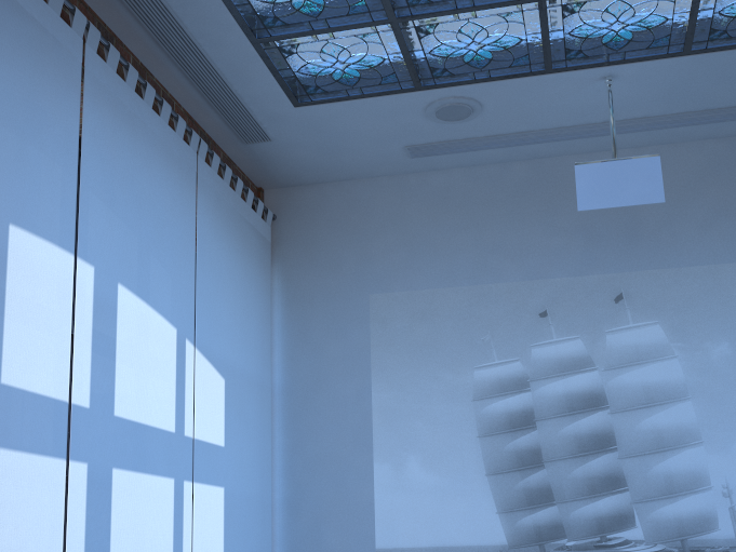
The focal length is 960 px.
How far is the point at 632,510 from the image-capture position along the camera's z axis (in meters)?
6.10

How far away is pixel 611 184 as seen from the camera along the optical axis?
5.41 m

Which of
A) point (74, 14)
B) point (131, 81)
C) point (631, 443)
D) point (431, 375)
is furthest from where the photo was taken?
point (431, 375)

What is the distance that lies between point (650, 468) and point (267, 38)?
357 cm

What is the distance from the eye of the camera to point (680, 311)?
6.39 metres

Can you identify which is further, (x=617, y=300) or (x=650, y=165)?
(x=617, y=300)

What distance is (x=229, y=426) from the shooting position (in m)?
5.96

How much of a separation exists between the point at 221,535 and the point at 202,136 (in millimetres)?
2547

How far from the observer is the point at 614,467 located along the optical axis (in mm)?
6201

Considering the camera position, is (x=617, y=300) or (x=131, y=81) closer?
(x=131, y=81)

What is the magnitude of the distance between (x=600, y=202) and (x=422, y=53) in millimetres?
1304

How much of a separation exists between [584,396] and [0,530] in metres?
4.01

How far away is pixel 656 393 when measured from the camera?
6273 millimetres

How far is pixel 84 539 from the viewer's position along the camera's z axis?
13.6 ft

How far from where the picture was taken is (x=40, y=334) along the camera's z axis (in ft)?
13.1

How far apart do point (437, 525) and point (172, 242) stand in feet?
8.59

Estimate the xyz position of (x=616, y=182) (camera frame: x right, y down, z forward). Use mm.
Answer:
(1387, -520, 5410)

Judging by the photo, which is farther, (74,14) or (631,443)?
(631,443)

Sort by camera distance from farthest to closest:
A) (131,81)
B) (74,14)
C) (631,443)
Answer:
1. (631,443)
2. (131,81)
3. (74,14)

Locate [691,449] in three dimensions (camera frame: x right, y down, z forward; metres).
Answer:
(2.09, 1.13, 6.12)

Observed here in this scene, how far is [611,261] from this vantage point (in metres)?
6.59

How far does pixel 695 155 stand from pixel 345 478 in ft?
10.8

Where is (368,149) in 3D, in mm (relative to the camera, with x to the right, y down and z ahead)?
(0, -864, 6703)
